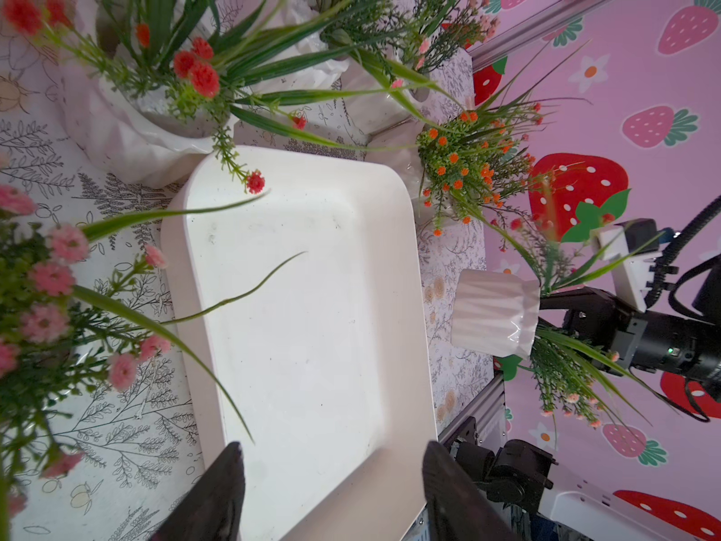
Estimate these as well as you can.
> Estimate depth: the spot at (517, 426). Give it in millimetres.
767 mm.
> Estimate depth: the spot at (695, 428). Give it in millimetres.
585 mm.
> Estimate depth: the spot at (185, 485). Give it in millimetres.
221 mm.
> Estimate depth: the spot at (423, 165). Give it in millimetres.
350 mm.
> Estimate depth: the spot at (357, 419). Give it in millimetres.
363 mm.
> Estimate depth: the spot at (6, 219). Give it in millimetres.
76 mm.
